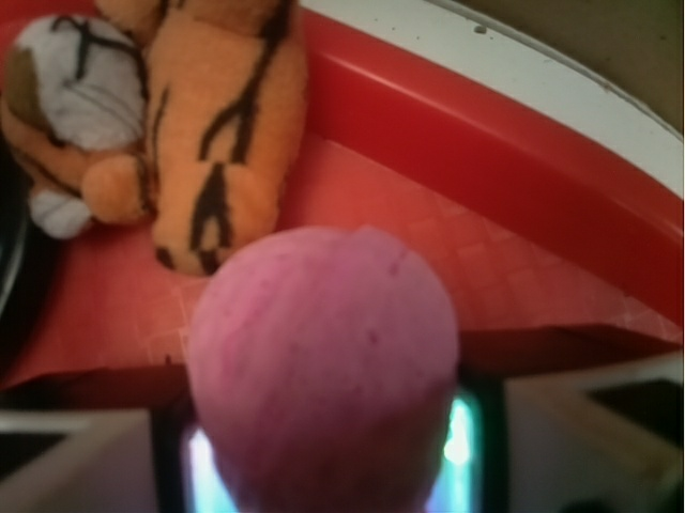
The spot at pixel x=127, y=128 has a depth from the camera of 0.055 meters.
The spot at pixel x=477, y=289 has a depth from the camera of 0.076 meters.
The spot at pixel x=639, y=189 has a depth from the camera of 0.062 meters.
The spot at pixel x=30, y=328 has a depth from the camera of 0.071 meters.
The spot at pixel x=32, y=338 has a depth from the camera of 0.071 meters.
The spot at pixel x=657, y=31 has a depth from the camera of 0.076 meters.
